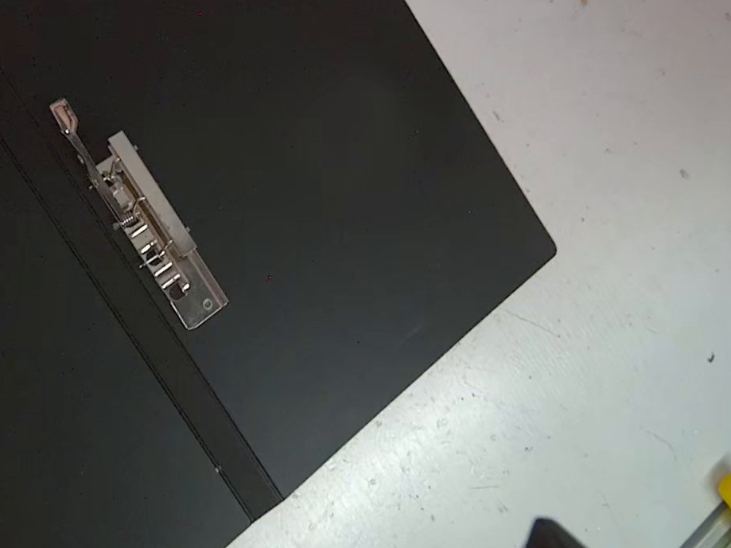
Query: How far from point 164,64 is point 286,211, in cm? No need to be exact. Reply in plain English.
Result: My estimate is 11cm.
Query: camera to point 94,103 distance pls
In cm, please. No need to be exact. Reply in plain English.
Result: I'd say 27cm.
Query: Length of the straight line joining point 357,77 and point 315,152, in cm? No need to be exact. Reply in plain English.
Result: Somewhere around 5cm.
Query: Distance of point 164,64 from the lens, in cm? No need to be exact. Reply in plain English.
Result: That's 29cm.
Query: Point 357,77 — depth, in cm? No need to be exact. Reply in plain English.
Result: Maybe 34cm.
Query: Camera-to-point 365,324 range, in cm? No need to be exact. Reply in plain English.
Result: I'd estimate 33cm.
